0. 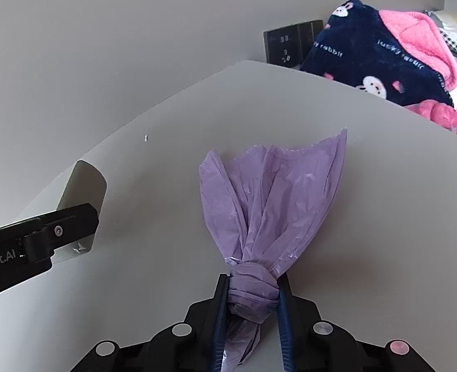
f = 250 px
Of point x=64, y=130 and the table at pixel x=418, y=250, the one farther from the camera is point x=64, y=130.
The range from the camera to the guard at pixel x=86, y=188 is 14.3 centimetres.
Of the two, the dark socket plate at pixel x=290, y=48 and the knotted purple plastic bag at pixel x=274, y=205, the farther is the dark socket plate.
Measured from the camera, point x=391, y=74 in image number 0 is 30.4 centimetres away.
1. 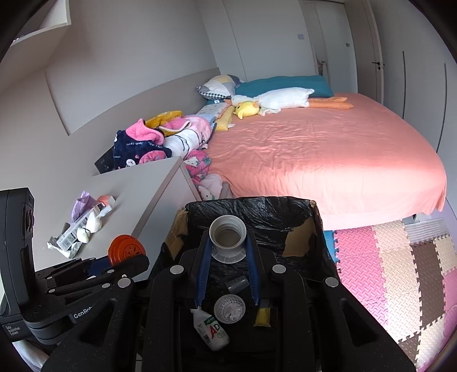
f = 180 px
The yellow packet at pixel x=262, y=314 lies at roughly 34.2 centimetres from the camera.
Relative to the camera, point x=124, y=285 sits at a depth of 6.1 centimetres.
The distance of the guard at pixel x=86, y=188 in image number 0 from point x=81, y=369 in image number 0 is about 11.6 centimetres.
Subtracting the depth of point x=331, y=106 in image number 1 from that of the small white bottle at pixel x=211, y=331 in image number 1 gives -83.4 centimetres.
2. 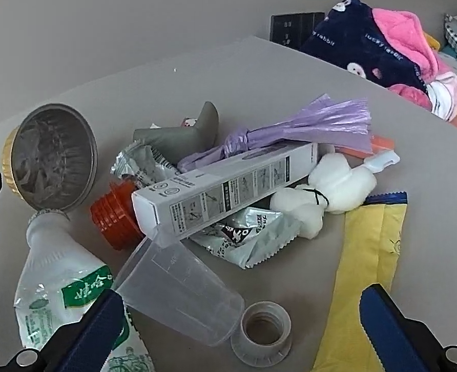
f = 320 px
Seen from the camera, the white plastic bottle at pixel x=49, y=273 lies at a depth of 14.2 centimetres.
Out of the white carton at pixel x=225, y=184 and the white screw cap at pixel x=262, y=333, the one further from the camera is the white carton.
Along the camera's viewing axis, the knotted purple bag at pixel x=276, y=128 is 22.9 centimetres out.
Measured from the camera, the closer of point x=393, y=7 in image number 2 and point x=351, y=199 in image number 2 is point x=351, y=199 in image number 2.
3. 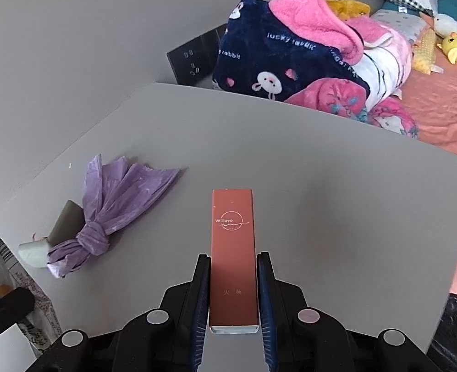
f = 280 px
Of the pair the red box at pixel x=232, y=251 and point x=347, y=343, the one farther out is the red box at pixel x=232, y=251.
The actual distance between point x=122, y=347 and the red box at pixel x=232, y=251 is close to 6.5 centimetres.
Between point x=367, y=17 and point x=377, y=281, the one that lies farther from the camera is point x=367, y=17.
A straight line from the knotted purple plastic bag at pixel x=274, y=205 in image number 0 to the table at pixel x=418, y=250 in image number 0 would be 9.5 centimetres long.
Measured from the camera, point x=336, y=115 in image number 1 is 103.8 centimetres away.
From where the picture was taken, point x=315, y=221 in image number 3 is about 19.5 centimetres away.
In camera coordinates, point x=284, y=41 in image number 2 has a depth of 60.0 centimetres.
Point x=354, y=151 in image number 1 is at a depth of 70.7 centimetres.
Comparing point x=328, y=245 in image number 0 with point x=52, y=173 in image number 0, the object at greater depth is point x=52, y=173 in image number 0.
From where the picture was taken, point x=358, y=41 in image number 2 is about 51.9 centimetres away.
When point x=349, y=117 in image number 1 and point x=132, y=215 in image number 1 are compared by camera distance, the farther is point x=349, y=117 in image number 1.
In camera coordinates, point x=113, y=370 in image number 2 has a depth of 10.6 centimetres.
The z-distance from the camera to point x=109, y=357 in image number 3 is 6.1 centimetres.
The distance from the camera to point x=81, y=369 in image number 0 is 4.9 centimetres.
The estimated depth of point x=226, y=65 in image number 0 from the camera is 35.0 centimetres.
